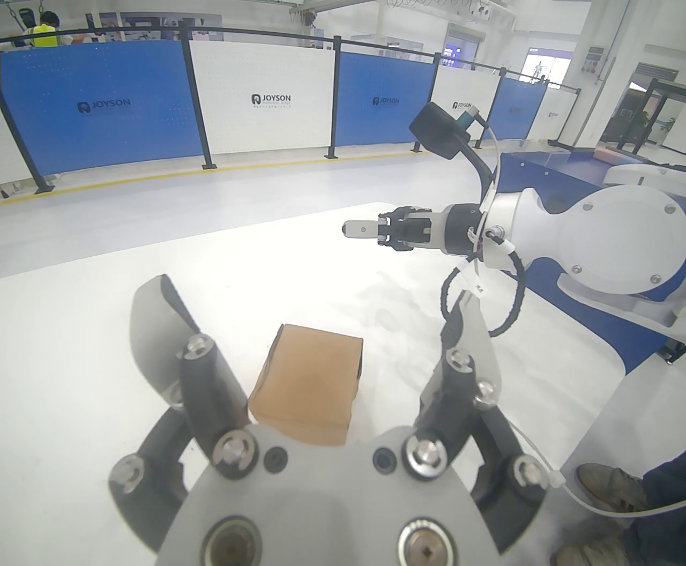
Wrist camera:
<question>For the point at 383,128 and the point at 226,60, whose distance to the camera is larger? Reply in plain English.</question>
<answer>That would be the point at 383,128.</answer>
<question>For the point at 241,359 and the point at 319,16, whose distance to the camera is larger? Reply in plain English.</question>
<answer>That would be the point at 319,16.</answer>
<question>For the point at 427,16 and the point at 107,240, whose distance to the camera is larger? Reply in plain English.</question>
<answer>That would be the point at 427,16.</answer>
